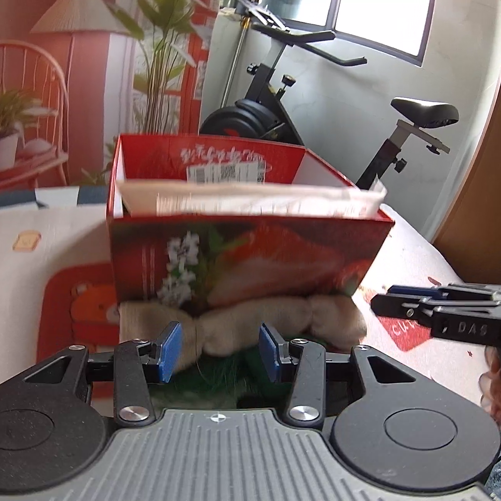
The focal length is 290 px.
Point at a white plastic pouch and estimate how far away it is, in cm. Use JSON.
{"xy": [251, 200], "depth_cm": 23.8}
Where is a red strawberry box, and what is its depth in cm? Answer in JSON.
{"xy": [247, 262], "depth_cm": 27.0}
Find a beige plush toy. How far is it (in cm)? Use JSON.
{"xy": [247, 328], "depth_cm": 27.4}
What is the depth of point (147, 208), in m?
0.217
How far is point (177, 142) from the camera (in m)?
0.395
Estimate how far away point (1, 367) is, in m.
0.210
